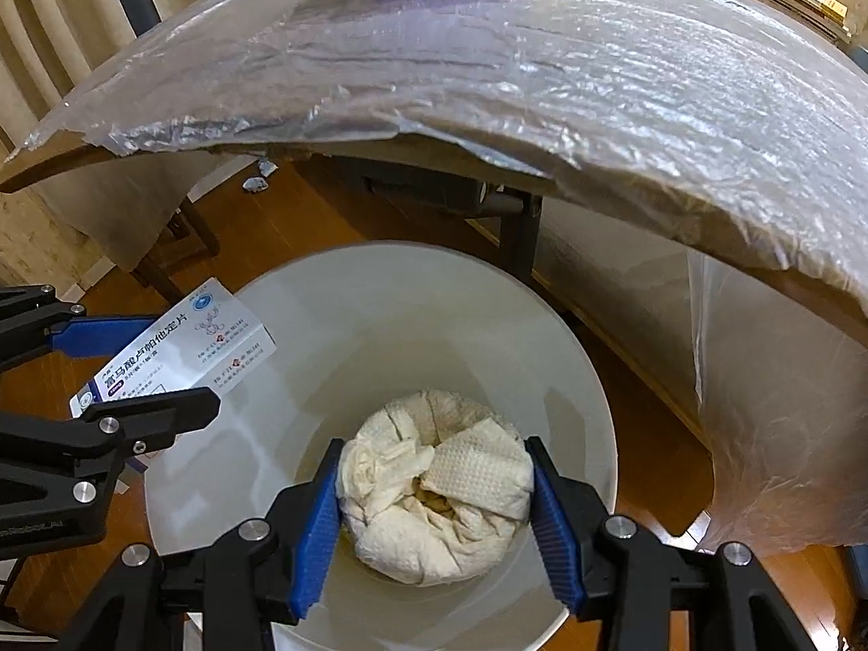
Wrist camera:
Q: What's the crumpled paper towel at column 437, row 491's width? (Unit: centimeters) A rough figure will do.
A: 5cm
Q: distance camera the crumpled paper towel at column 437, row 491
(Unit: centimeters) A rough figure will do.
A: 10cm
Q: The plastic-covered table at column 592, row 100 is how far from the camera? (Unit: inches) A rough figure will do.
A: 3in
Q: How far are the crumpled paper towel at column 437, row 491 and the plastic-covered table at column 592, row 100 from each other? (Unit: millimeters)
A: 103mm
